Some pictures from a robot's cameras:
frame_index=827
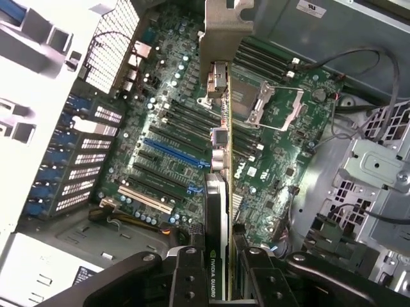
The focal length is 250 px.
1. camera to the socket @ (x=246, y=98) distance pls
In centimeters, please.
38 centimetres from the camera.
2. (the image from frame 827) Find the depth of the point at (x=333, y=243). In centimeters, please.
31 centimetres, roughly.
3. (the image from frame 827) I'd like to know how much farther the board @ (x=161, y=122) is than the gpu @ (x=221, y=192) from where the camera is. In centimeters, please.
Around 25 centimetres deeper.
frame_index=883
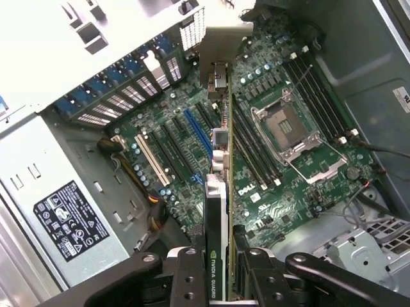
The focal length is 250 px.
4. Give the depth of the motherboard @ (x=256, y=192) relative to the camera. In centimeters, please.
The camera is 38 centimetres from the motherboard @ (x=256, y=192).
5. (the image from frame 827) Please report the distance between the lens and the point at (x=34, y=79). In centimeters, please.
40 centimetres, roughly.
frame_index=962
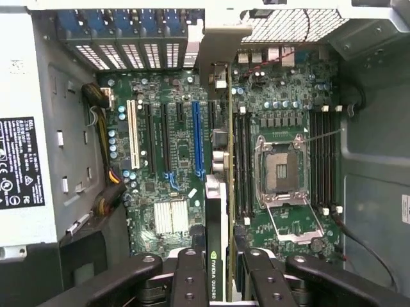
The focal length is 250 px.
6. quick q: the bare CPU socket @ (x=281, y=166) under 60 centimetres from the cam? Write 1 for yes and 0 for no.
1
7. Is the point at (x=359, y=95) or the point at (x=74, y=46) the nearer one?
The point at (x=74, y=46), I think.
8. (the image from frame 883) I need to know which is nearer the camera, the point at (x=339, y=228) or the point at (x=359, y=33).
The point at (x=359, y=33), it seems.
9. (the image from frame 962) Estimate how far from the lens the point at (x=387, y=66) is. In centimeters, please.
Estimated at 28 centimetres.
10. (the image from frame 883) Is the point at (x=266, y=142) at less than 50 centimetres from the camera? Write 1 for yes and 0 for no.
1
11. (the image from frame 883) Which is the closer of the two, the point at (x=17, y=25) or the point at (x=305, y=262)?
The point at (x=305, y=262) is nearer the lens.
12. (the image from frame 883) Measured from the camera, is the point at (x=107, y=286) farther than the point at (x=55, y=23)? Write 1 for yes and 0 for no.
0
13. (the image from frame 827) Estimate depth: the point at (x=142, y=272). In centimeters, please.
9 centimetres from the camera.
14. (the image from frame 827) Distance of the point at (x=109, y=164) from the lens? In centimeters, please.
Somewhere near 39 centimetres.
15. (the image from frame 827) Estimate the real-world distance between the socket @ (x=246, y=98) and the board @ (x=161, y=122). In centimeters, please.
Approximately 13 centimetres.
